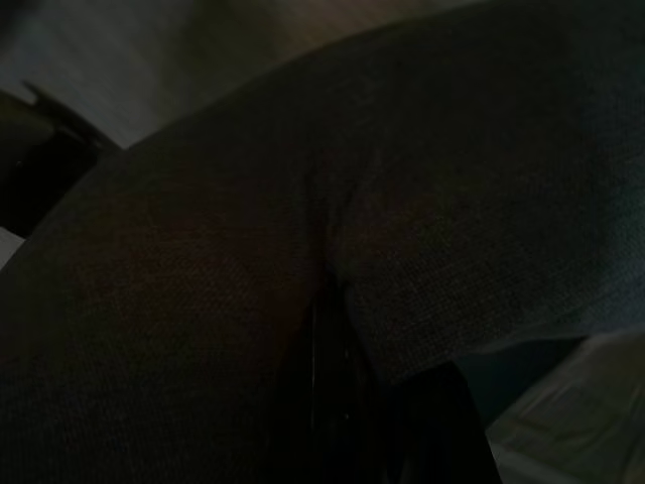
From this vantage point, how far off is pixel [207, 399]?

Roughly 3.0 inches.

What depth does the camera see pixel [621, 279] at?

Roughly 3.0 inches.

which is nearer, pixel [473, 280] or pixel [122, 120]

Pixel [473, 280].

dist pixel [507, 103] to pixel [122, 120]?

Roughly 27.1 inches.

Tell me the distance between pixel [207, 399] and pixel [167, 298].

Roughly 0.8 inches.

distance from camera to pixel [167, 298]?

Roughly 3.2 inches.

